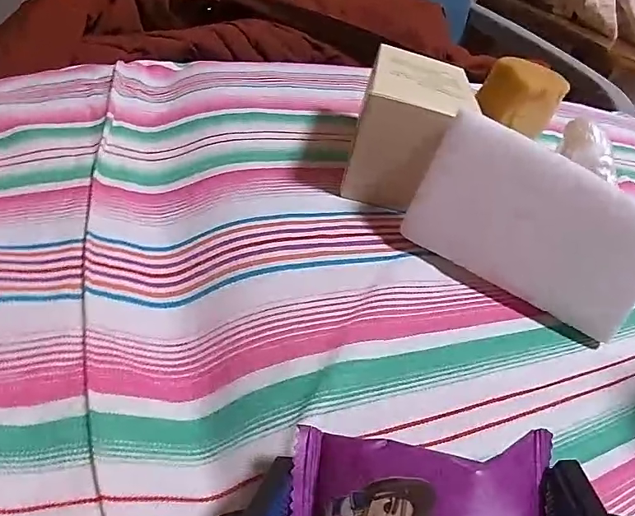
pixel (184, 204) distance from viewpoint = 210 mm
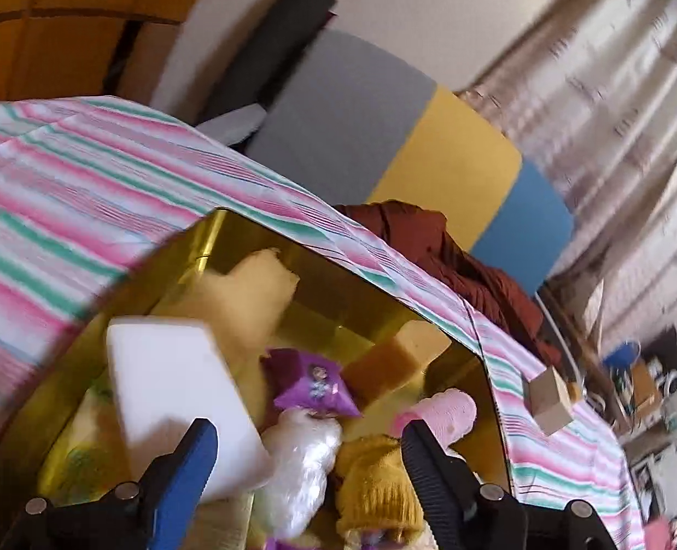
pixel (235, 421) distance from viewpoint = 125 mm
